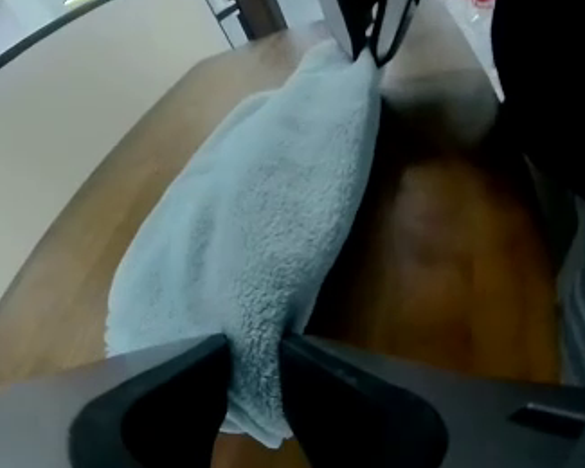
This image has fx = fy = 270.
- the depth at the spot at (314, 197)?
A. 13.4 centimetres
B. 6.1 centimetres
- A. 13.4 centimetres
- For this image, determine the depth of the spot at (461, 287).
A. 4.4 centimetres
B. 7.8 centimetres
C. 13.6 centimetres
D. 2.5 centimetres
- C. 13.6 centimetres
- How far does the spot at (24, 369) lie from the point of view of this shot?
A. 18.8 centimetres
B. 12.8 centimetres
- A. 18.8 centimetres
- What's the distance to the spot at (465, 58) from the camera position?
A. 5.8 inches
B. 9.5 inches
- B. 9.5 inches
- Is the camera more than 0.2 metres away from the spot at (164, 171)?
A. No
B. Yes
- B. Yes
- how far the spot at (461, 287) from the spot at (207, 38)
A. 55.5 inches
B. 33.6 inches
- B. 33.6 inches
